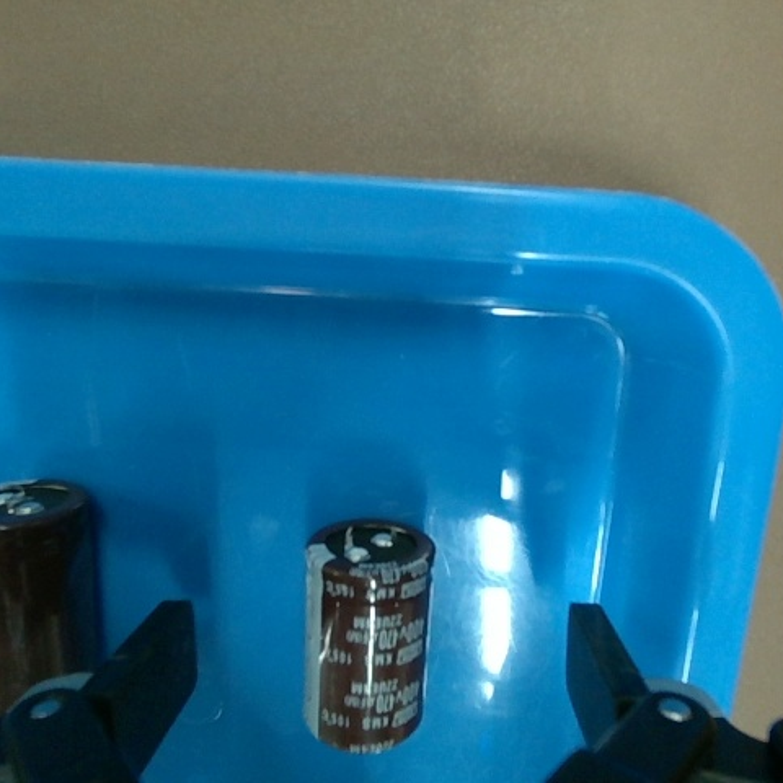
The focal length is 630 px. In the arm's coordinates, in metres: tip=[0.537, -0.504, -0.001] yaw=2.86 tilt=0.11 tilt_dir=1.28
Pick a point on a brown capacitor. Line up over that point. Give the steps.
Brown capacitor: at (18, 537)
Where the gripper would land: (381, 637)
Offset right in the image: about -0.077 m
Offset up in the image: about 0.037 m
Image right, in the arm's axes = (cos(yaw), sin(yaw)) = (cos(2.86), sin(2.86)) = (-0.961, 0.278)
Image up, in the arm's axes = (-sin(yaw), cos(yaw)) = (-0.278, -0.961)
Move = offset right * image right + offset up * image up = -0.077 * (-0.961, 0.278) + 0.037 * (-0.278, -0.961) = (0.064, -0.057) m
Goal = tip + move = (0.537, -0.504) + (0.064, -0.057) = (0.601, -0.561) m
Distance to move = sqrt(0.064^2 + (-0.057)^2) = 0.086 m
Lined up before the move (within 0.02 m)? 0.086 >= 0.02, so no
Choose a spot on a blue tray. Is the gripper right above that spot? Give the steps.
Blue tray: at (537, 376)
Where the gripper would land: (381, 637)
Offset right in the image: about 0.040 m
Offset up in the image: about 0.067 m
Image right, in the arm's axes = (cos(yaw), sin(yaw)) = (cos(2.86), sin(2.86)) = (-0.961, 0.278)
Image up, in the arm's axes = (-sin(yaw), cos(yaw)) = (-0.278, -0.961)
Move = offset right * image right + offset up * image up = 0.040 * (-0.961, 0.278) + 0.067 * (-0.278, -0.961) = (-0.057, -0.053) m
Goal = tip + move = (0.537, -0.504) + (-0.057, -0.053) = (0.480, -0.557) m
Distance to move = sqrt((-0.057)^2 + (-0.053)^2) = 0.078 m
Lined up (within 0.02 m)? 0.078 >= 0.02, so no
